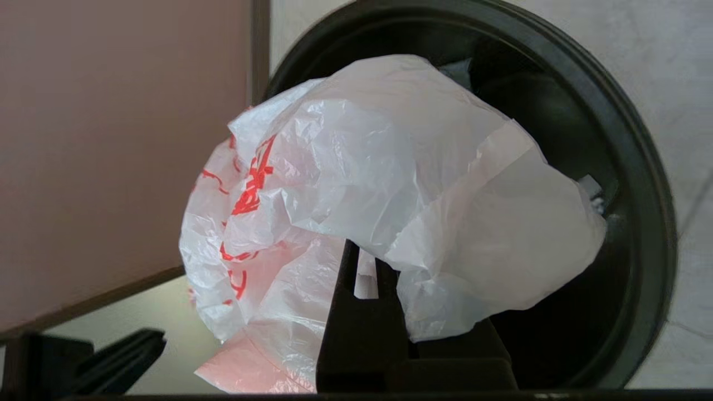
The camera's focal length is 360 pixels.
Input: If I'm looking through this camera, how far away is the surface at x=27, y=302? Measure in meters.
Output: 0.523 meters or so.
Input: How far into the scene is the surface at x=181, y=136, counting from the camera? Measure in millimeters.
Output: About 592 millimeters from the camera.
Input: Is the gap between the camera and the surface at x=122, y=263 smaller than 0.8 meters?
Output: Yes
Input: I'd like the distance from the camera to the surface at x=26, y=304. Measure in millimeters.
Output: 523 millimeters, roughly.
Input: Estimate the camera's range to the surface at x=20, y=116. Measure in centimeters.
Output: About 43.9 centimeters.
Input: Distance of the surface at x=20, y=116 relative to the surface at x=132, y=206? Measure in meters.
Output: They're about 0.185 meters apart.
